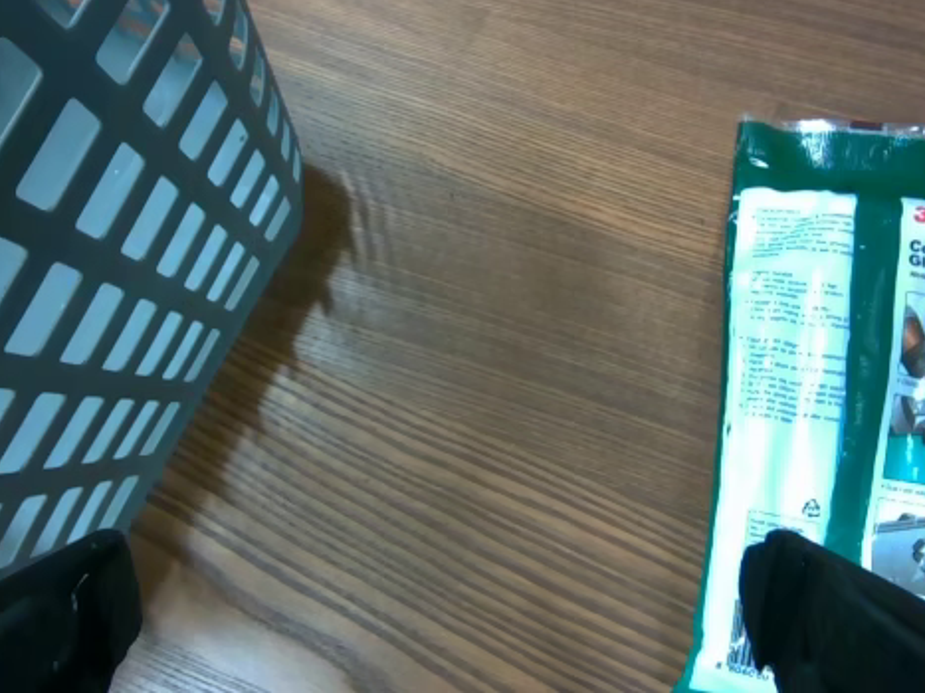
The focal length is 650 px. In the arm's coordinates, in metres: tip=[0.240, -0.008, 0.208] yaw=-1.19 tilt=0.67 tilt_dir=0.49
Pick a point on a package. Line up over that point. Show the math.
Package: at (886, 226)
Spot straight below the gripper: (483, 504)
Offset right in the picture ≈ 0.191 m
Offset up in the picture ≈ 0.130 m
Picture right, in the arm's axes = (cos(yaw), sin(yaw)) = (cos(-1.19), sin(-1.19)) = (0.372, -0.928)
Picture up, in the arm's axes = (-sin(yaw), cos(yaw)) = (0.928, 0.372)
Move = offset right · picture right + offset up · picture up = 0.191 · (0.372, -0.928) + 0.130 · (0.928, 0.372) = (0.192, -0.129) m
Target = tip + move = (0.240, -0.008) + (0.192, -0.129) = (0.432, -0.137) m
Distance to move = √(0.192² + (-0.129)²) = 0.231 m
Lined up already (within 0.02 m)? 0.231 ≥ 0.02, so no
